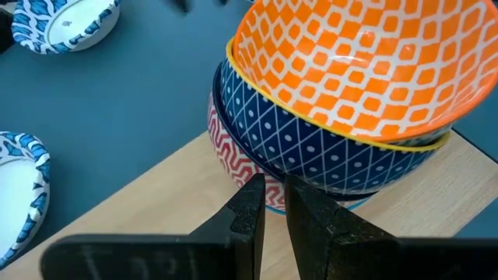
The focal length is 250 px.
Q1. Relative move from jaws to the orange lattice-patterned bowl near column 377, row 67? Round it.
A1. 0.07 m right, 0.04 m up and 0.07 m forward

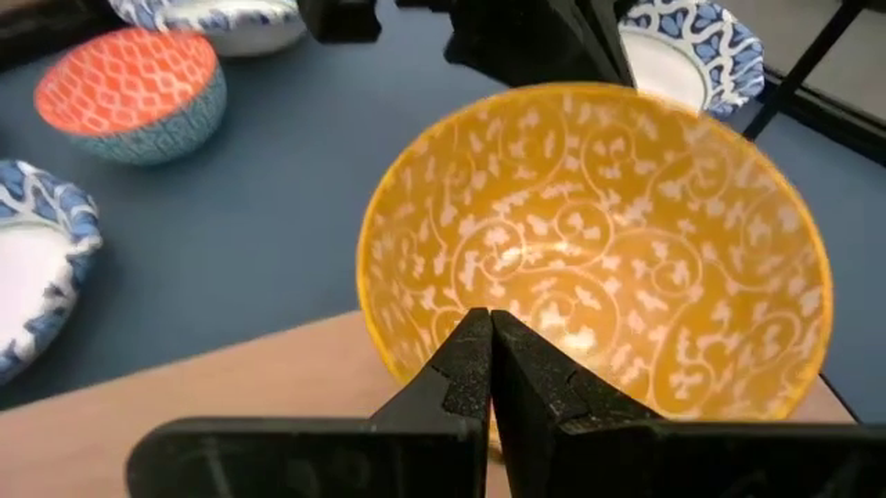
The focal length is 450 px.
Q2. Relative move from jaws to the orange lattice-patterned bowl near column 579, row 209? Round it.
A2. 0.04 m right, 0.01 m up and 0.06 m forward

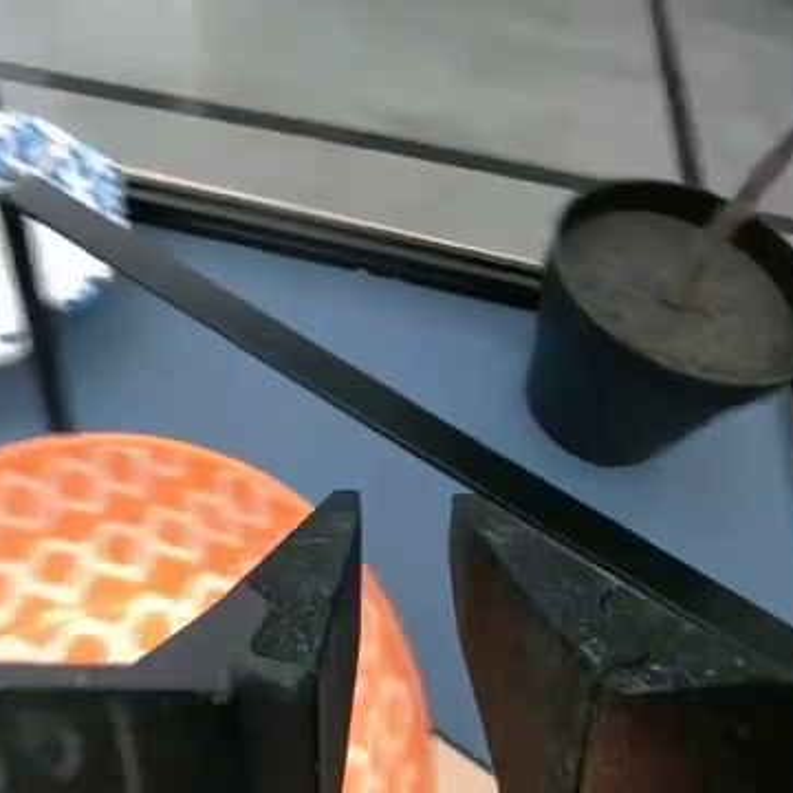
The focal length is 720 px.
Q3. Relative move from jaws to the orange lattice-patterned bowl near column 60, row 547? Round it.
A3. 0.07 m left, 0.03 m down and 0.03 m forward

